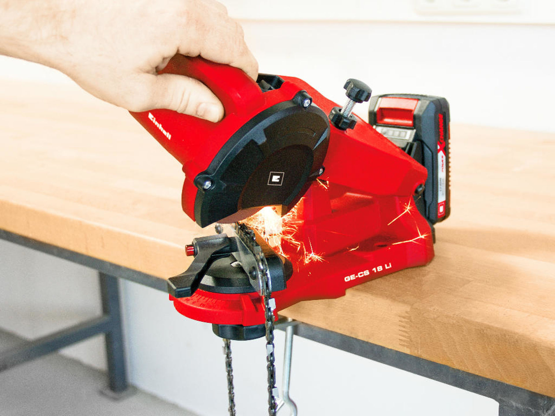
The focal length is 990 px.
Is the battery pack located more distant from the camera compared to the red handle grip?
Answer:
Yes.
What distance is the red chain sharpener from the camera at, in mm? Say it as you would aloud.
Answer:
Six hundred eighty millimetres.
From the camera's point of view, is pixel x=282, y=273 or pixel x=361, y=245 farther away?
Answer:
Pixel x=361, y=245.
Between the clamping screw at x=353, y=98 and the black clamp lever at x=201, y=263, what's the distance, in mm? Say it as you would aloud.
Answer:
One hundred sixty-three millimetres.
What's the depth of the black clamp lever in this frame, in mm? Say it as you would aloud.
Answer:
Seven hundred twenty-three millimetres.
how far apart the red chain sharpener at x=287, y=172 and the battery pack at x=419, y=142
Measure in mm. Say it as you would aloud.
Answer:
One hundred seventy-five millimetres.
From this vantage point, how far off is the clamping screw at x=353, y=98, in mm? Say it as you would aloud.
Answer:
Seven hundred two millimetres.
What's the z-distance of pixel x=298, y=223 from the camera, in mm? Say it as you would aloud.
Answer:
Seven hundred eighty-one millimetres.
